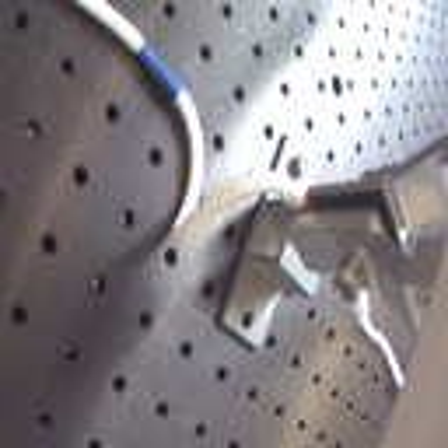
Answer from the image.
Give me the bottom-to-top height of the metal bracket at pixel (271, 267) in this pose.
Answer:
1.1 inches
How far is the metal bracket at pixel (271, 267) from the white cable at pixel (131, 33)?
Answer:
4.1 inches
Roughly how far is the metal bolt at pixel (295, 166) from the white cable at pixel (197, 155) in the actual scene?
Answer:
2.5 inches
